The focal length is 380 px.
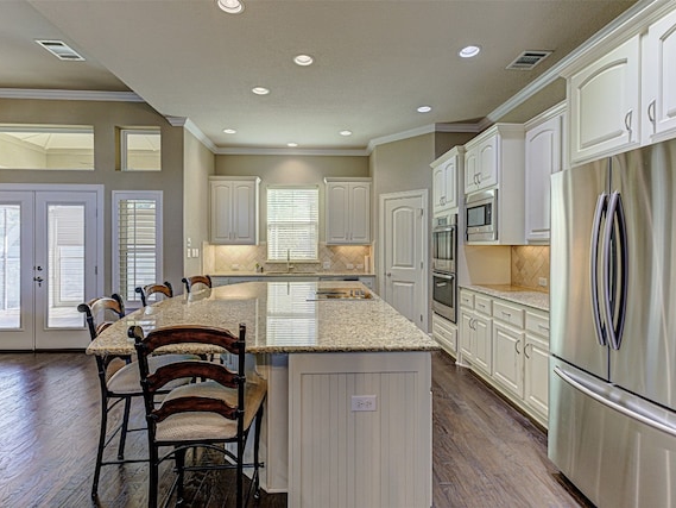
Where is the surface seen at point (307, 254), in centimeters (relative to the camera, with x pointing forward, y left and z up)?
(655, 53, 0)

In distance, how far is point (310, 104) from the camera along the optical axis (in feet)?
14.2

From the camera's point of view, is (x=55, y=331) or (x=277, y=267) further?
(x=277, y=267)

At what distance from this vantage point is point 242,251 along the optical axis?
6536mm

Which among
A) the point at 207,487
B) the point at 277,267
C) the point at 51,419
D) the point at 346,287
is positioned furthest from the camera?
the point at 277,267

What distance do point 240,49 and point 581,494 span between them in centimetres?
375

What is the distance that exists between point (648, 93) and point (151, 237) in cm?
491

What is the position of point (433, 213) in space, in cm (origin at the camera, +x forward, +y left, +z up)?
(517, -128, 54)

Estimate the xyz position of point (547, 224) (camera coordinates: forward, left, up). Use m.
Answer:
(3.15, -1.71, 0.24)

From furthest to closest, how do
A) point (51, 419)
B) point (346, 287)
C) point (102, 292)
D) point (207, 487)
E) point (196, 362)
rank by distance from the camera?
point (102, 292)
point (346, 287)
point (51, 419)
point (207, 487)
point (196, 362)

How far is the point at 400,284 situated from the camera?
18.2 feet

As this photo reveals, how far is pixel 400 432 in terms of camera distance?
1.77 meters

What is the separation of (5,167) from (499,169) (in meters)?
5.93

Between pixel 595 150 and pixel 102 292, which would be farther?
pixel 102 292

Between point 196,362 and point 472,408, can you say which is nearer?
point 196,362

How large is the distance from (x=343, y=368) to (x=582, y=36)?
3.06 m

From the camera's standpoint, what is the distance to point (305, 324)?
7.14 ft

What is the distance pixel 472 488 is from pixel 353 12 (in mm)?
3028

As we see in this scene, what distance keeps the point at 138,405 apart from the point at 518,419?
3.13 meters

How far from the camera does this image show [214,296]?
3271 mm

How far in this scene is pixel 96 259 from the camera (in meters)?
4.79

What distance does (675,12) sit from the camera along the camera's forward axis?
168cm

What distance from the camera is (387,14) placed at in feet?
8.59
